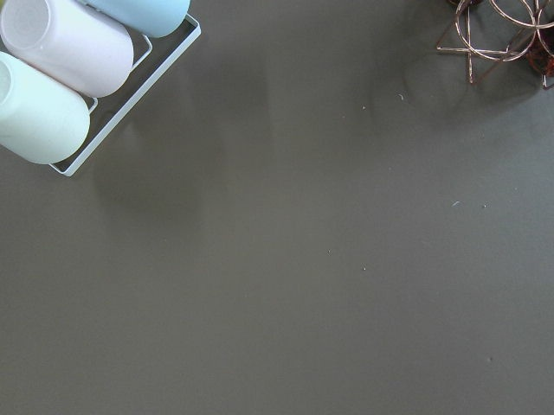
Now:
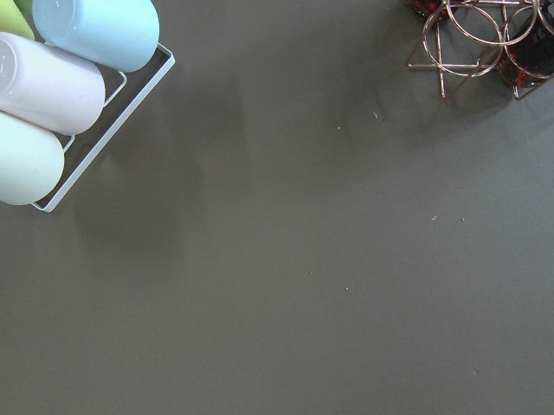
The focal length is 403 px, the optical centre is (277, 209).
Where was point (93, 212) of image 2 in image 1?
[112, 178]
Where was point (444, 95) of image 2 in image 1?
[471, 80]
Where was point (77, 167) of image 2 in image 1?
[99, 132]
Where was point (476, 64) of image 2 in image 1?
[505, 51]
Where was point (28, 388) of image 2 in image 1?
[40, 350]
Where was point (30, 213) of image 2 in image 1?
[50, 176]
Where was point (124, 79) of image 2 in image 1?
[149, 47]
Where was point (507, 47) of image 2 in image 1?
[540, 31]
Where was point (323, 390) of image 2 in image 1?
[334, 368]
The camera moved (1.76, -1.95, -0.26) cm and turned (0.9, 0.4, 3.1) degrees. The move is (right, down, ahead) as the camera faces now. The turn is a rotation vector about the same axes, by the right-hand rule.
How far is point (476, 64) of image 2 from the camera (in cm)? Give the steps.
Same point in image 1: (505, 51)
Lens distortion: small
Without the rotation = (505, 51) rotated by (-0.9, -0.4, -3.1) degrees = (491, 47)
Disparity in y = 47 - 64 = -17 px
Pixels from centre = 47 - 209 = -162 px
Depth = (focal length · move down - pixels from centre · move ahead) / disparity = (403 · (-1.95) - (-162) · (-0.26)) / (-17) = (-785.85 - 42.12) / (-17) = -827.97 / (-17) = 48.7 cm
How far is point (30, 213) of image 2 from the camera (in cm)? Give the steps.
Same point in image 1: (50, 176)
Lens distortion: small
Without the rotation = (50, 176) rotated by (-0.9, -0.4, -3.1) degrees = (45, 195)
Disparity in y = 195 - 213 = -18 px
Pixels from centre = 195 - 209 = -14 px
Depth = (focal length · move down - pixels from centre · move ahead) / disparity = (403 · (-1.95) - (-14) · (-0.26)) / (-18) = (-785.85 - 3.64) / (-18) = -789.49 / (-18) = 43.9 cm
